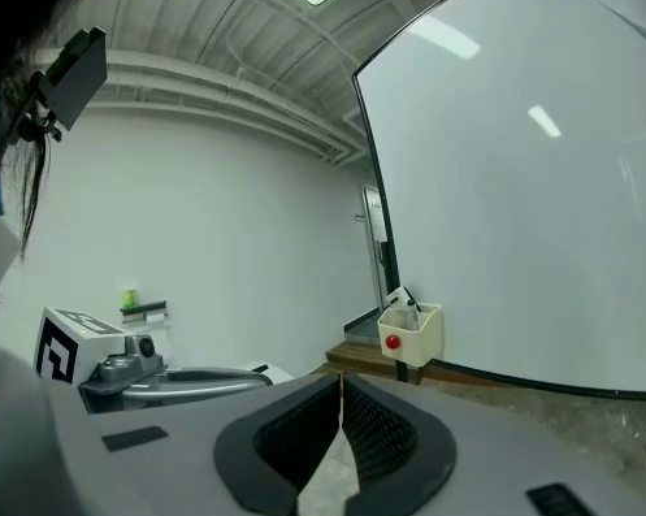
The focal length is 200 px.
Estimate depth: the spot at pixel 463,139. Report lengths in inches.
It's about 12.0 inches away.

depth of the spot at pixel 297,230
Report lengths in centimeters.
205.0 centimeters.

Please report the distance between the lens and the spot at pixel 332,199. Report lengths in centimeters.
I'd say 252.4 centimeters.

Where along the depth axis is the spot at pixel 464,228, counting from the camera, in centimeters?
33.0 centimeters from the camera.

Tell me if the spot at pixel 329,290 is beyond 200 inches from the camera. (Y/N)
N

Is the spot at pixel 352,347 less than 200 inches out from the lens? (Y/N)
Y

